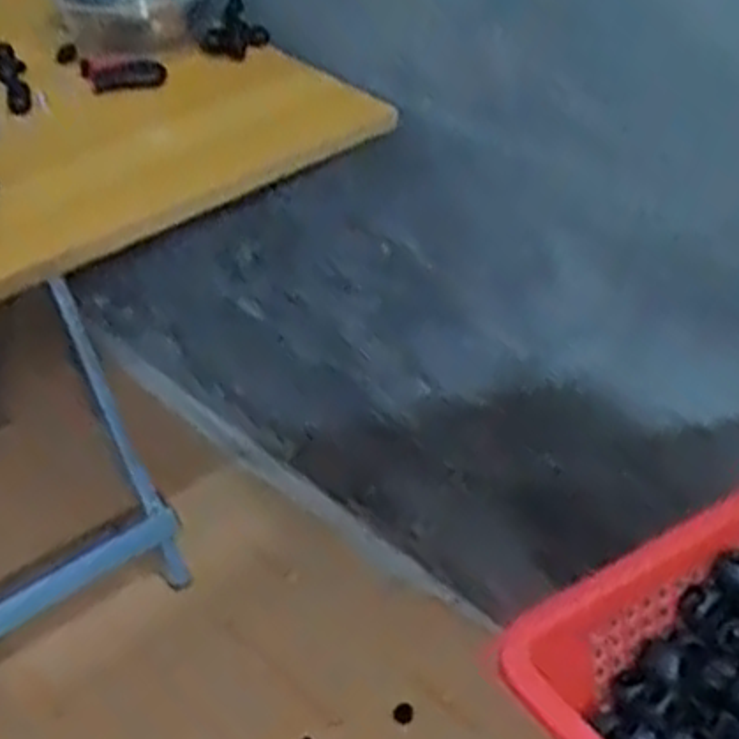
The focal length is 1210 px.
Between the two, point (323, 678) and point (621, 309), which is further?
point (323, 678)

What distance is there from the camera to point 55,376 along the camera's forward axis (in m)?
1.358

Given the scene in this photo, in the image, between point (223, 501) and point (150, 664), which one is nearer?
point (150, 664)

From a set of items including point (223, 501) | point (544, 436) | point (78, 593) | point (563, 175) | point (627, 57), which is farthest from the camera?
point (223, 501)

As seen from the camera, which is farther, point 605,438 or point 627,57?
point 605,438

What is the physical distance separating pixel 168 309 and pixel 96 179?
0.550 m

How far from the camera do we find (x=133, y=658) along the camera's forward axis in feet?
3.584

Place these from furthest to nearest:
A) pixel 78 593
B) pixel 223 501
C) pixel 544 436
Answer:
pixel 223 501, pixel 78 593, pixel 544 436

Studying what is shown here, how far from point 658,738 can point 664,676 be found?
0.080 ft

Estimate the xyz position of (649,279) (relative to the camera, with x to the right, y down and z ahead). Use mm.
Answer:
(191, -61, 841)

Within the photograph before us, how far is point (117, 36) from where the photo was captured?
1.023 metres

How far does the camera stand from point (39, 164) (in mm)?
869

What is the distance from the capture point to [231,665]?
1.079 meters

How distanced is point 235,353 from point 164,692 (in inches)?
17.84

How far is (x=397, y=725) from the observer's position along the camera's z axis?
3.484 ft

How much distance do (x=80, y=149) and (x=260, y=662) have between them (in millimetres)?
483

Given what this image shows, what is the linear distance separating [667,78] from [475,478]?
0.428 meters

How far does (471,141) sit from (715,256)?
0.238 meters

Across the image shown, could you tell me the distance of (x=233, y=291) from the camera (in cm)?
133.0

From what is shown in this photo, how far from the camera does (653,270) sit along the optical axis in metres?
0.836

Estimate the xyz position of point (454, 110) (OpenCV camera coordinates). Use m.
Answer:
(0.066, -0.203, 0.961)

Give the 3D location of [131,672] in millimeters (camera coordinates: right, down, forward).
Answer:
(-216, 276, 1079)

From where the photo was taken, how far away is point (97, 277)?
1445 millimetres
